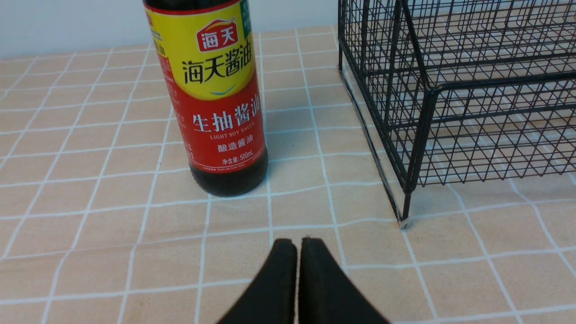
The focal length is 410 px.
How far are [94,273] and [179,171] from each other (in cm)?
10.7

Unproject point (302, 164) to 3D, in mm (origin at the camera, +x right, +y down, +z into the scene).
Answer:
(11, -2, 352)

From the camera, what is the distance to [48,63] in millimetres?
513

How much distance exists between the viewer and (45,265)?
0.929 ft

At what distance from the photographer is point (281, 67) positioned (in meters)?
0.482

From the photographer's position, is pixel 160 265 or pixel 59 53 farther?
pixel 59 53

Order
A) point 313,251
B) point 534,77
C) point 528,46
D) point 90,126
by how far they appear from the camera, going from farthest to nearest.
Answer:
point 528,46
point 90,126
point 534,77
point 313,251

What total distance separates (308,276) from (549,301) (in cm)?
22.6

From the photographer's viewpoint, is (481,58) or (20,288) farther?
(481,58)

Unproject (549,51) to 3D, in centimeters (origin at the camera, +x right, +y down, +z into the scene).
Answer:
(30.5, -13.5, 47.9)

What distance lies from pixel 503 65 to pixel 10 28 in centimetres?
60.0

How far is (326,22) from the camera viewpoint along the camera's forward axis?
22.39 inches

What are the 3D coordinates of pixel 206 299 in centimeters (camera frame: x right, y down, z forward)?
(-5.3, 8.4, 25.9)

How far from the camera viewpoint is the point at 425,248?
0.925ft

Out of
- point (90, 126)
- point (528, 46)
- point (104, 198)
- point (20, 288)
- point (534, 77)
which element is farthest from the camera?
point (528, 46)

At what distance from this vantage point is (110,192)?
0.335 meters

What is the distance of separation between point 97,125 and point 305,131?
0.208 metres

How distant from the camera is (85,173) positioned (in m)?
0.353

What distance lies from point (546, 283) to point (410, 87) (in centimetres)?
22.8

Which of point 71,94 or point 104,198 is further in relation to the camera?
point 71,94

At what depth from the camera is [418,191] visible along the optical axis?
0.322m

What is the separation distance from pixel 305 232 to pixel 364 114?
6.28 inches

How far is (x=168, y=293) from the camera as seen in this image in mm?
263
